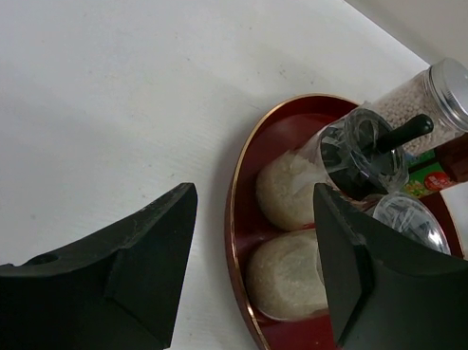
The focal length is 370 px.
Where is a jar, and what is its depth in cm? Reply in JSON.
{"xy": [444, 92], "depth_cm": 26.1}
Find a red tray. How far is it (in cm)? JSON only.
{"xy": [294, 346], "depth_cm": 27.9}
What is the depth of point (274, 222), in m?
0.306
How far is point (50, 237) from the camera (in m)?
0.221
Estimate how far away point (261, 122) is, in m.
0.319
